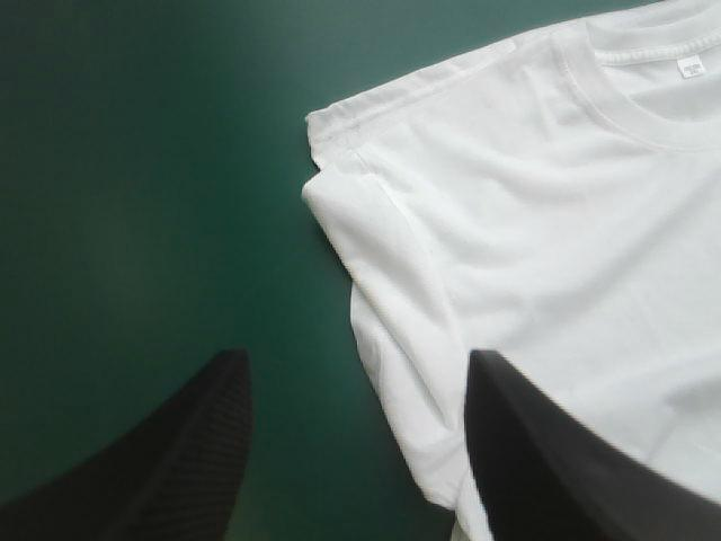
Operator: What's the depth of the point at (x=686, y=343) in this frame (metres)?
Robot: It's about 0.323 metres away.
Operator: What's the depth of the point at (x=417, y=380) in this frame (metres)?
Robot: It's about 0.318 metres away.
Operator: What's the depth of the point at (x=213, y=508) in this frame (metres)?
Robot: It's about 0.095 metres away.
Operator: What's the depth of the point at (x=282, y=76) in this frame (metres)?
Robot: It's about 0.429 metres away.
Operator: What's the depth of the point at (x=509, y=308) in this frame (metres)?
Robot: It's about 0.338 metres away.
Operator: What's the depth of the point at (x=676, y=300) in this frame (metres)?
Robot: It's about 0.333 metres away.
